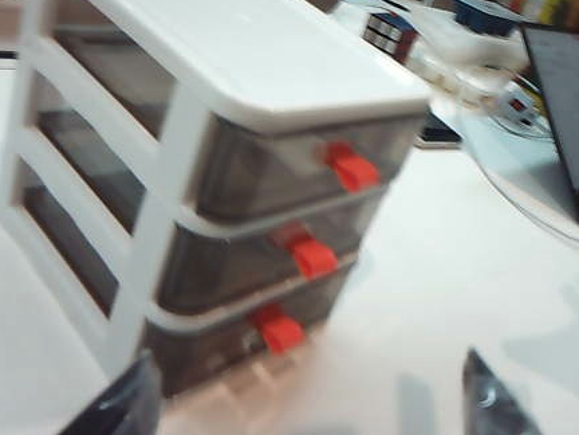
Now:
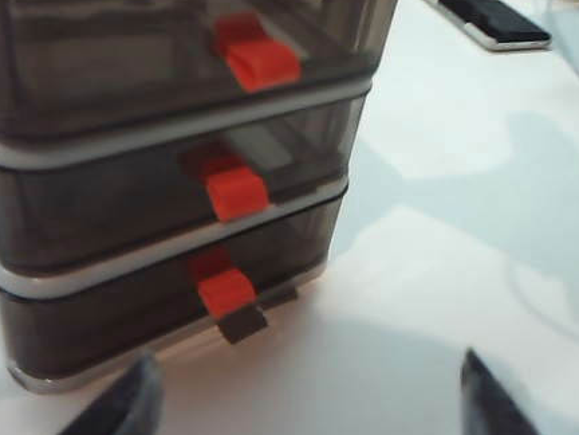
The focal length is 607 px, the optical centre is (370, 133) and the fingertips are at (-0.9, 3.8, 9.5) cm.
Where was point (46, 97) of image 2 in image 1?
[241, 191]
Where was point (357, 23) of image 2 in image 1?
[384, 143]
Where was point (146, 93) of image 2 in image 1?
[288, 189]
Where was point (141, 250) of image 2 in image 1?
[243, 299]
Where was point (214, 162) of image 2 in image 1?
[298, 236]
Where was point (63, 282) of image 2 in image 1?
[197, 320]
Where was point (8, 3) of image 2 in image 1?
[244, 134]
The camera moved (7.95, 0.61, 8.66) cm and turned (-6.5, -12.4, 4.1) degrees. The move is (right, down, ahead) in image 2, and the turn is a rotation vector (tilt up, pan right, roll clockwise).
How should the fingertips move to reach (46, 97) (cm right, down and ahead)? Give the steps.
Match in image 1: (241, 191)
Lens distortion: small
With the camera's turn undone = (241, 191) rotated by (6.5, 12.4, -4.1) degrees = (376, 125)
Disparity in x = 376 - 46 = 330 px
Pixels from centre = 376 - 370 = 6 px
Depth = (focal length · move right - pixels from centre · move ahead) / disparity = (607 · 7.95 - 6 · 8.66) / 330 = (4825.65 - 51.96) / 330 = 4773.69 / 330 = 14.5 cm
Right of the camera = (x - centre x) · depth / focal length = (46 - 370) · 14.5 / 607 = -7.7 cm
Down from the camera = (y - centre y) · depth / focal length = (97 - 133) · 14.5 / 607 = -0.9 cm
From the fingertips = (right, down, depth) - fingertips = (-7.7, -0.9, 14.5) - (-0.9, 3.8, 9.5) = (-6.8, -4.7, 5.0) cm
Between the fingers? no
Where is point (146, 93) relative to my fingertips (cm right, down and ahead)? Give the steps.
Match in image 1: (288, 189)
Lens distortion: small
With the camera's turn undone = (288, 189) rotated by (6.5, 12.4, -4.1) degrees = (422, 121)
Disparity in x = 422 - 146 = 276 px
Pixels from centre = 422 - 370 = 52 px
Depth = (focal length · move right - pixels from centre · move ahead) / disparity = (607 · 7.95 - 52 · 8.66) / 276 = (4825.65 - 450.32) / 276 = 4375.33 / 276 = 15.9 cm
Right of the camera = (x - centre x) · depth / focal length = (146 - 370) · 15.9 / 607 = -5.9 cm
Down from the camera = (y - centre y) · depth / focal length = (93 - 133) · 15.9 / 607 = -1.0 cm
From the fingertips = (right, down, depth) - fingertips = (-5.9, -1.0, 15.9) - (-0.9, 3.8, 9.5) = (-5.0, -4.8, 6.4) cm
Between the fingers? no
